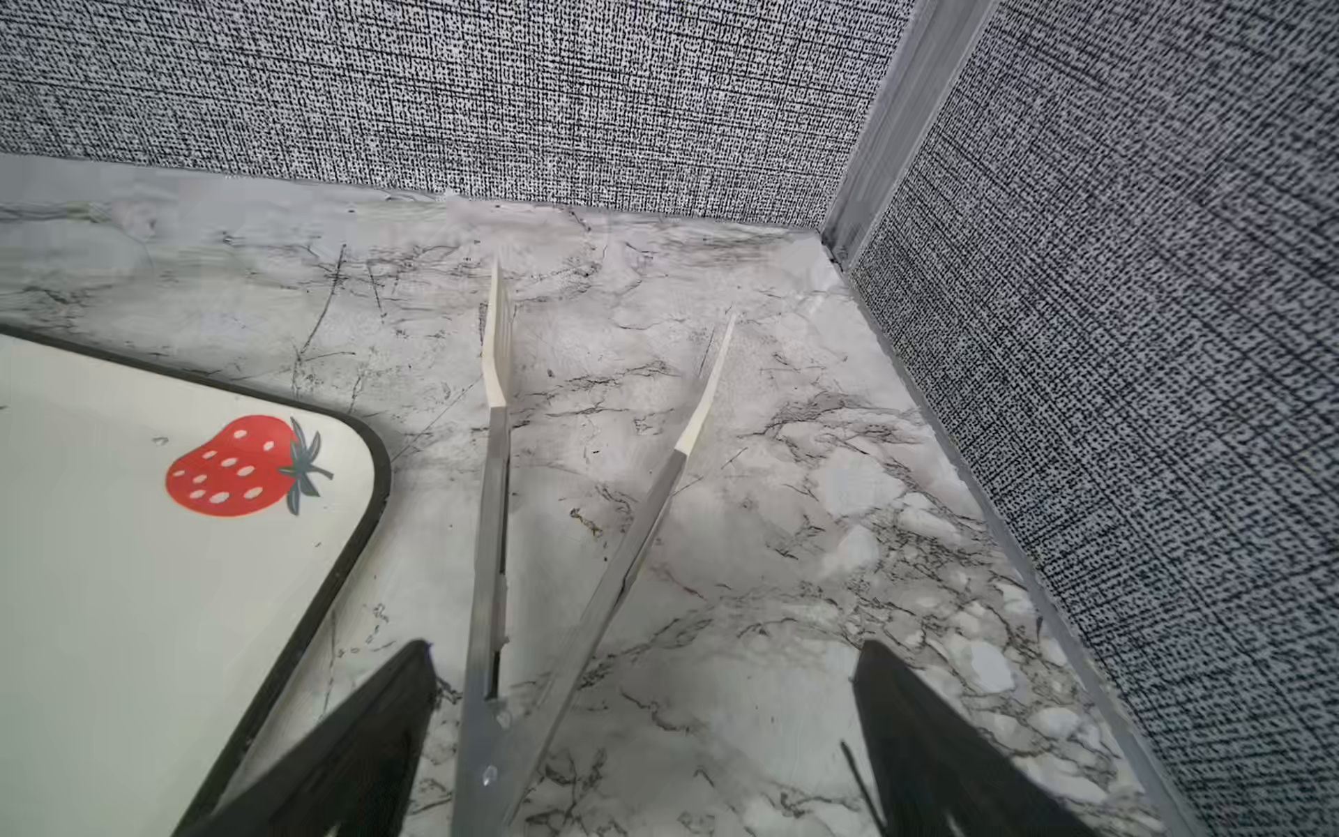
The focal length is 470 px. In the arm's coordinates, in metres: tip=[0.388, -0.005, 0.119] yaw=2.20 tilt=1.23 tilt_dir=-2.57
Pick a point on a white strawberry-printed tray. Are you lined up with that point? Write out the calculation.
White strawberry-printed tray: pixel (192, 501)
Where the gripper would land, going straight down: (597, 762)
Offset right in the image ≈ -0.180 m
Offset up in the image ≈ 0.083 m
Image right, in the arm's axes = (cos(yaw), sin(yaw)) = (cos(2.20), sin(2.20)) = (-0.589, 0.808)
Image up, in the arm's axes = (-sin(yaw), cos(yaw)) = (-0.808, -0.589)
Move = offset right × image right + offset up × image up = -0.180 × (-0.589, 0.808) + 0.083 × (-0.808, -0.589) = (0.039, -0.194) m
Goal = tip + move = (0.388, -0.005) + (0.039, -0.194) = (0.427, -0.199) m
Length of the move = √(0.039² + (-0.194)²) = 0.198 m
Lined up (within 0.02 m)? 0.198 ≥ 0.02, so no
